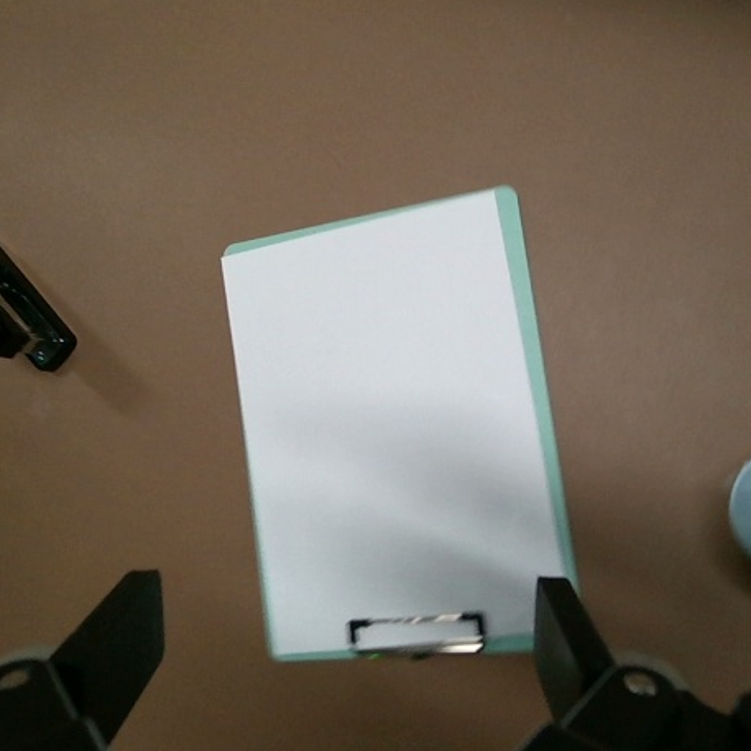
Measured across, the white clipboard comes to 9 inches.
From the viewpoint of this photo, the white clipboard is 17 inches away.
